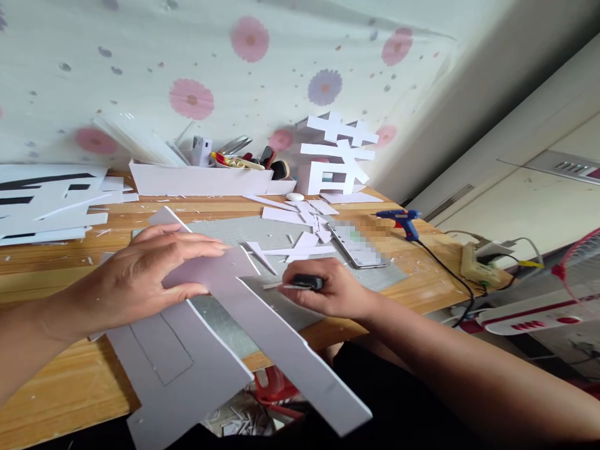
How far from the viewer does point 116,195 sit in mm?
324

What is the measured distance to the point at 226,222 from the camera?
39.9 centimetres

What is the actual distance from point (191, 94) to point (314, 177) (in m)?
0.381

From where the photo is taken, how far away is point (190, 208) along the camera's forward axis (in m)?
0.408

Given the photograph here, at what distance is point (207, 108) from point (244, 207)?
32.4 cm

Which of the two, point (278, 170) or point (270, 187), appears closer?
point (278, 170)

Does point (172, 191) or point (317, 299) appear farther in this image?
point (172, 191)

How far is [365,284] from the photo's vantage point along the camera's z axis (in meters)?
0.368

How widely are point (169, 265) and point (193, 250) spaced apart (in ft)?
0.071

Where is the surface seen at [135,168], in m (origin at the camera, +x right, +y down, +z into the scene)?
(-0.326, -0.149, 0.346)

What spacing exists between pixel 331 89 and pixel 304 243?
0.524 meters

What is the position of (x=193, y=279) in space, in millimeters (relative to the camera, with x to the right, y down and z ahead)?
(-104, 71, 180)

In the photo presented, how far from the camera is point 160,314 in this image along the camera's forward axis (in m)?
0.177

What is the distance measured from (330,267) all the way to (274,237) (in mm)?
221

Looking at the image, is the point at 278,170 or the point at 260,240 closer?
the point at 260,240

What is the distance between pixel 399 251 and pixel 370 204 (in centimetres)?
26.3

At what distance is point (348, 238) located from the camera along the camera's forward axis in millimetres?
452

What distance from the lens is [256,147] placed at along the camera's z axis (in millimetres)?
551

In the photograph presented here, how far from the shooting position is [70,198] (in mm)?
287

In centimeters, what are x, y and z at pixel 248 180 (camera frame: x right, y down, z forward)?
(-13.4, -15.6, 49.6)

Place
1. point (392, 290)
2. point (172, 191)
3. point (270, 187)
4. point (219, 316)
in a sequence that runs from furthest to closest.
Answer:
point (270, 187) → point (172, 191) → point (392, 290) → point (219, 316)

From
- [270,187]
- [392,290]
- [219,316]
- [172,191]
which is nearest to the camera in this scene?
[219,316]

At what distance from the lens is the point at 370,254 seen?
428mm
